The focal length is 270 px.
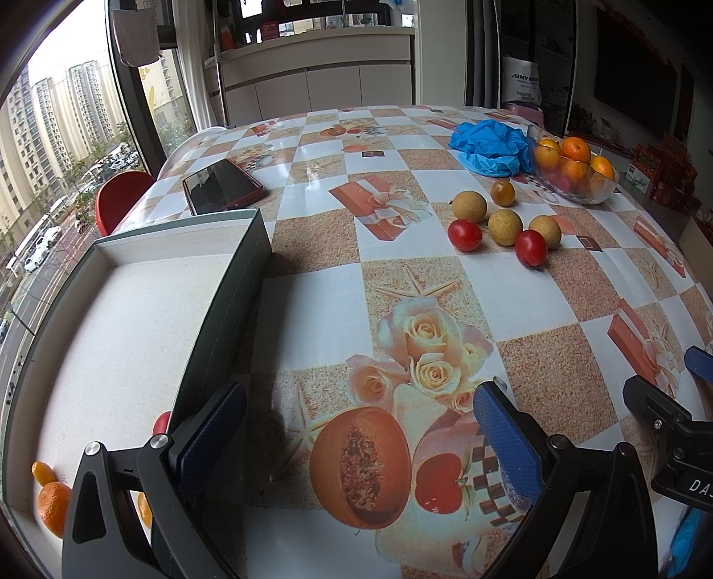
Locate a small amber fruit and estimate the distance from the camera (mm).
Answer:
(502, 193), 197 mm

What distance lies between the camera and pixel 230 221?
16.7cm

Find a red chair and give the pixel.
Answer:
(120, 201)

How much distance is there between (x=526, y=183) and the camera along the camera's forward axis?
9.46 inches

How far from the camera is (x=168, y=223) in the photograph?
0.169m

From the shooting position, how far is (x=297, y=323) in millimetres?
145

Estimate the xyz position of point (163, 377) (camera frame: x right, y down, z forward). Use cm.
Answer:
(-11.2, 4.1, 12.3)

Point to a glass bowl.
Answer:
(575, 184)

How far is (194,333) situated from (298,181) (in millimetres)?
183

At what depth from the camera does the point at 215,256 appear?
0.184 meters

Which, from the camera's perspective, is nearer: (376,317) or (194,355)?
(194,355)

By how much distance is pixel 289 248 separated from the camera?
0.187m

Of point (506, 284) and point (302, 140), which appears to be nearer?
point (506, 284)

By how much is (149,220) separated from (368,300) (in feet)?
0.969

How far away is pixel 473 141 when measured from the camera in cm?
25.0

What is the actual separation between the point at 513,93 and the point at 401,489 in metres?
1.852

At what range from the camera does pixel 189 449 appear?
0.207ft

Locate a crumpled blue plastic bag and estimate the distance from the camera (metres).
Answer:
[490, 147], 0.240 metres

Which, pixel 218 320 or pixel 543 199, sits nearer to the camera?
pixel 218 320

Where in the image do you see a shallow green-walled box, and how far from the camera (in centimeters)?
(232,285), 12.8 centimeters

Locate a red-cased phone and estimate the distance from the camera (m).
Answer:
(222, 186), 0.253 m

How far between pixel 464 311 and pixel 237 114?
5.477ft

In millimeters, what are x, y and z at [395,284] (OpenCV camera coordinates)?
(21, -11, 157)
